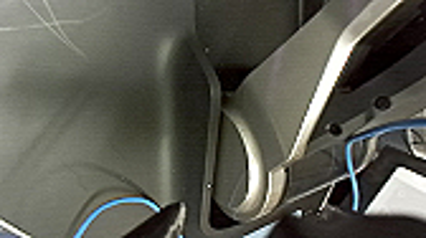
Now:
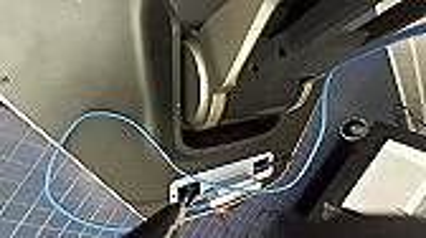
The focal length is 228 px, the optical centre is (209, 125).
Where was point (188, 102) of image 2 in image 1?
[225, 186]
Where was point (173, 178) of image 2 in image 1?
out of view
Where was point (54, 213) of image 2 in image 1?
out of view
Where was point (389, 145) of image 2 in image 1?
[402, 174]
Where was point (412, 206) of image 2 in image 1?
out of view
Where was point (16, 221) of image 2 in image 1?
out of view
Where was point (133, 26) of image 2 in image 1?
[155, 85]
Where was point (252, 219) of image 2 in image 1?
out of view
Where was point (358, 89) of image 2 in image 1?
hidden
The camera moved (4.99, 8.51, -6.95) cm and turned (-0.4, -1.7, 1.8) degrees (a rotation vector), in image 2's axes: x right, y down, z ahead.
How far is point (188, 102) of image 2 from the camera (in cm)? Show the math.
Same point in image 1: (225, 186)
Lens distortion: small
Corrected for the turn = (225, 186) rotated by (0.4, 1.7, -1.8) degrees = (234, 184)
Shift in y = 184 - 102 = 82 px
Pixels from centre = 184 - 125 = 59 px
Depth = (focal length * move down - pixels from centre * move ahead) / shift = (228 * 8.51 - 59 * (-6.95)) / 82 = (1940.28 - (-410.05)) / 82 = 2350.33 / 82 = 28.7 cm
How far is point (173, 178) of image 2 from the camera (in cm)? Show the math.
Same point in image 1: out of view, so can't triangulate
Depth by eye: about 36.3 cm
